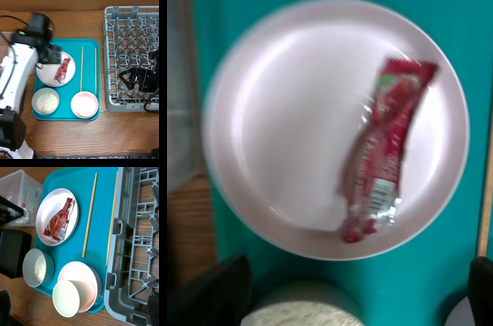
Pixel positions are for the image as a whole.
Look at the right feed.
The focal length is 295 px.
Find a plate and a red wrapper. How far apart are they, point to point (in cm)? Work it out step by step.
Plate: at (278, 136), depth ≈ 22.1 cm
Red wrapper: at (378, 149), depth ≈ 22.3 cm
Difference in the image plane ≈ 7.5 cm
Depth difference = 22.3 − 22.1 = 0.2 cm
Straight-line distance = √(difference in the image plane² + depth difference²) = √(7.5² + 0.2²) = 7.5 cm
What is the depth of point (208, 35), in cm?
20.3
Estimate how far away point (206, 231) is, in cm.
24.1
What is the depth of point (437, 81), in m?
0.210
